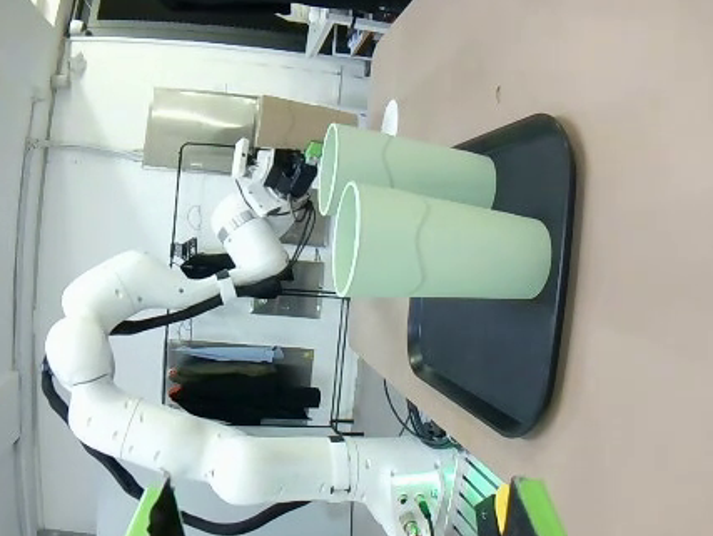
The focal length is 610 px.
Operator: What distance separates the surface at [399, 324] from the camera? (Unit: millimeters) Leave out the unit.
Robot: 842
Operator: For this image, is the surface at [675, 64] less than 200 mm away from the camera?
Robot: Nope.
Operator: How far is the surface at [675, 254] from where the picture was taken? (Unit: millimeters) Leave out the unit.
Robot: 318
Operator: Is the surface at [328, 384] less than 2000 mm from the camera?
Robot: Nope.
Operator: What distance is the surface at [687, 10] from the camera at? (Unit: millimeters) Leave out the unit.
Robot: 307
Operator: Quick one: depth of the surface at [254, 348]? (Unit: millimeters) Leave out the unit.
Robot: 4018
